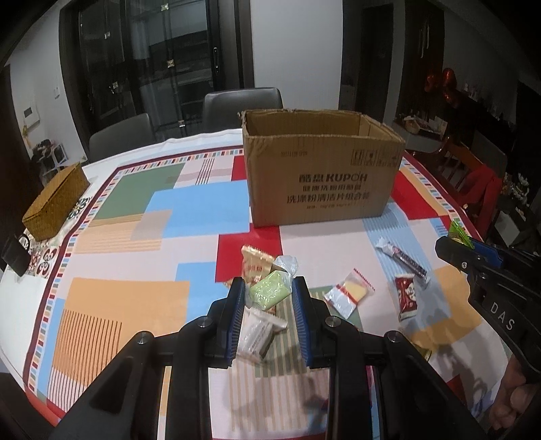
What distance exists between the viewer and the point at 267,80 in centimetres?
110.0

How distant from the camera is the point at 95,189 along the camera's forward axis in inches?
18.67

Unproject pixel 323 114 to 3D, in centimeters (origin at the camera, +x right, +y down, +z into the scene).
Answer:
(10.2, -21.2, 33.2)

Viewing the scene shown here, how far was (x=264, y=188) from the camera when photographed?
10.77 inches

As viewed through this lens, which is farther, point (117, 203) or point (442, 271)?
point (117, 203)

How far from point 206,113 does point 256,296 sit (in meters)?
0.962

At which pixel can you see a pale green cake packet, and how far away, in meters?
(271, 292), 0.117 meters

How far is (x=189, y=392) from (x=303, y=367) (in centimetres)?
19.3

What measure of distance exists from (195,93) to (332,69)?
3.213ft

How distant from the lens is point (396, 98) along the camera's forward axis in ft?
5.826

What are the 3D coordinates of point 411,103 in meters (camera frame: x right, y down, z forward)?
(1.742, -1.538, 1.729)

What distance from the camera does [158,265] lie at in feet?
0.942

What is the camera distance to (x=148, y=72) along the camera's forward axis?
100.6 cm

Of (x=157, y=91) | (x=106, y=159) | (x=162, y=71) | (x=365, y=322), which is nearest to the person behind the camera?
(x=365, y=322)

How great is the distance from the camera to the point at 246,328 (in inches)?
7.94

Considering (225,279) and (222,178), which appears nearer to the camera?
(225,279)

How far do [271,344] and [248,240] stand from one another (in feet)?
0.519

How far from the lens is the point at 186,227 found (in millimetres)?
339
